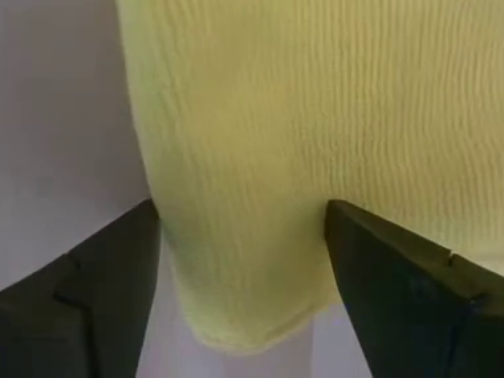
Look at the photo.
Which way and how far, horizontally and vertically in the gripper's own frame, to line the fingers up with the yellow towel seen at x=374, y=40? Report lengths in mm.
right: 29, then up: 43
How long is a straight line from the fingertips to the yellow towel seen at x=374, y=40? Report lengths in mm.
52
